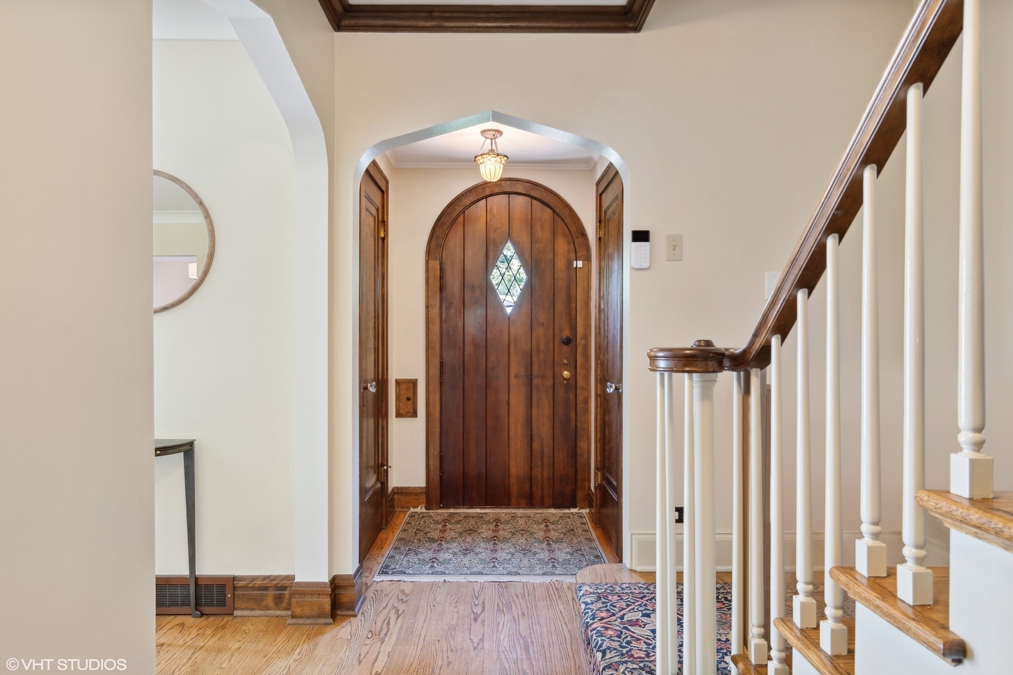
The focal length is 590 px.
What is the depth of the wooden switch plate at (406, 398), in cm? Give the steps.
Endpoints: (406, 378), (406, 417)
True size ≈ 26.3 cm
Size in the image = 417 - 378 = 39 px
Depth = focal length × true size / size in the image = 590 × 26.3 / 39 = 397.9 cm
